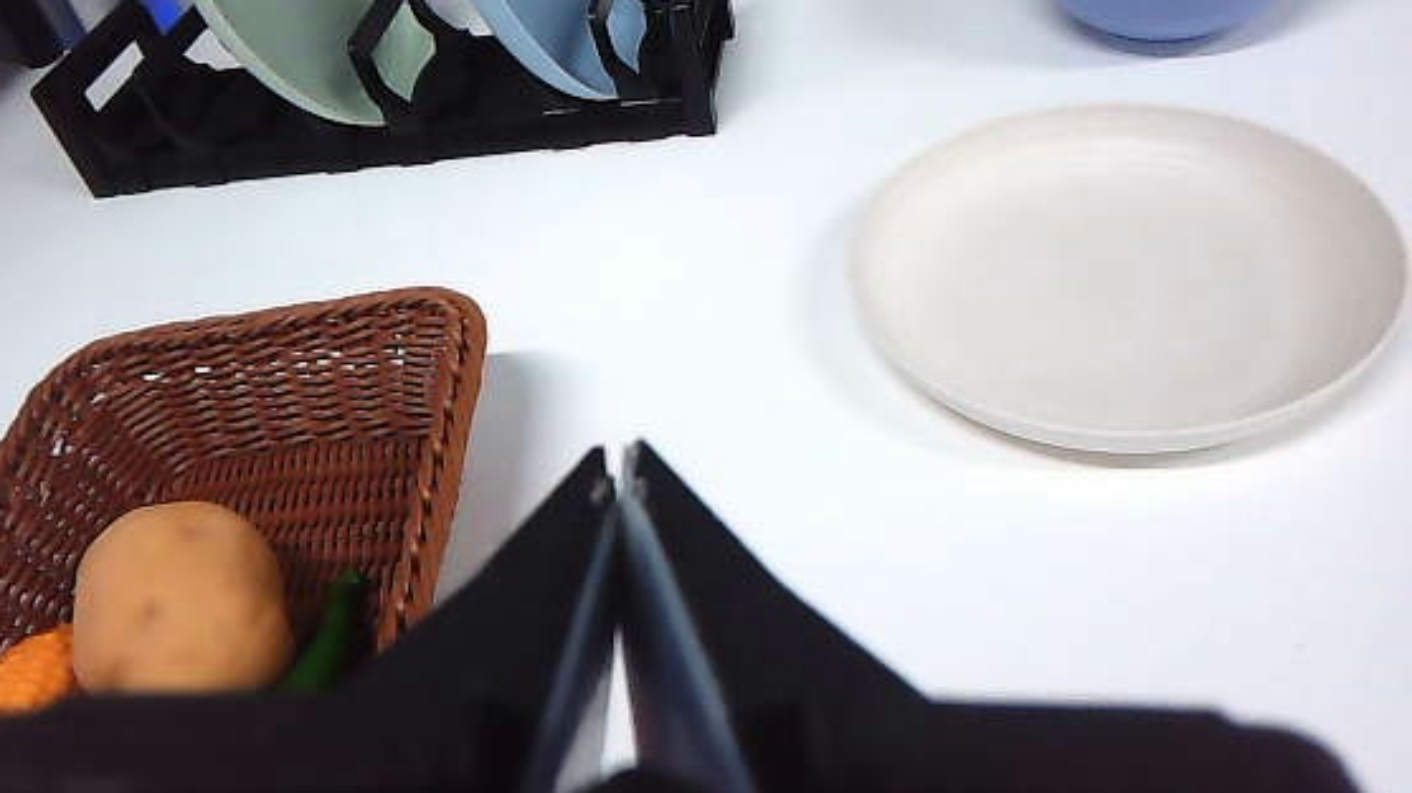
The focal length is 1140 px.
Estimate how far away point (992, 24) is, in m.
0.64
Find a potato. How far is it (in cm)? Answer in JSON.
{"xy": [181, 589], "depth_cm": 35.8}
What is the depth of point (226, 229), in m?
0.66
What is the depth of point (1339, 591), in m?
0.35
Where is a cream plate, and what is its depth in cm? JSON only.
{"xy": [1093, 277], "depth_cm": 46.6}
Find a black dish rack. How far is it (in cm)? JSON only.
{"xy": [181, 125], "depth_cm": 70.2}
